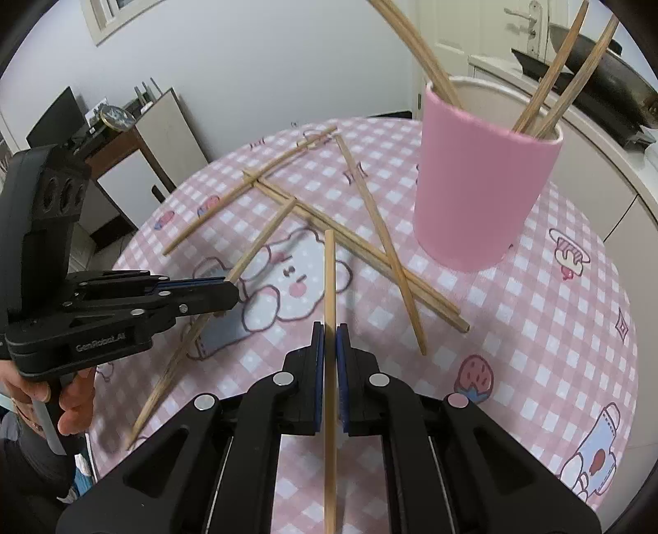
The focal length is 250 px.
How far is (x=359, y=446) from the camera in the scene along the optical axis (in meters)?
0.115

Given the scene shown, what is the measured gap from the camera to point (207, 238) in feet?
0.707

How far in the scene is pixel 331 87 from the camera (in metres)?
1.192

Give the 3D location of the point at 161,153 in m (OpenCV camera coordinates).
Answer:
(-0.665, -0.460, 0.782)

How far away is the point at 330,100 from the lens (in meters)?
1.261

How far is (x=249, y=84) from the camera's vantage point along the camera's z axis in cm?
106.5

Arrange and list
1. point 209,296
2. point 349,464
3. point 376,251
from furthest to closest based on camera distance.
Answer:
1. point 376,251
2. point 209,296
3. point 349,464

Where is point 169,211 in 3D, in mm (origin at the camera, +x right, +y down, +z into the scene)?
(-186, -67, 252)

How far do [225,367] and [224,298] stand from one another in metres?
0.047

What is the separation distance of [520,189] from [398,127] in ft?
0.740

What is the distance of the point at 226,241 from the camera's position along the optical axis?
0.209m

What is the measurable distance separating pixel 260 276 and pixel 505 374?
0.595 ft

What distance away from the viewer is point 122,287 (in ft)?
0.411

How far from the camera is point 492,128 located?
0.248 ft

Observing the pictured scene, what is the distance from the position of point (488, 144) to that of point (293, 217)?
16.1 centimetres

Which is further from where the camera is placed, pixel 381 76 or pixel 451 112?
pixel 381 76

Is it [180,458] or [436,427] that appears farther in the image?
[436,427]
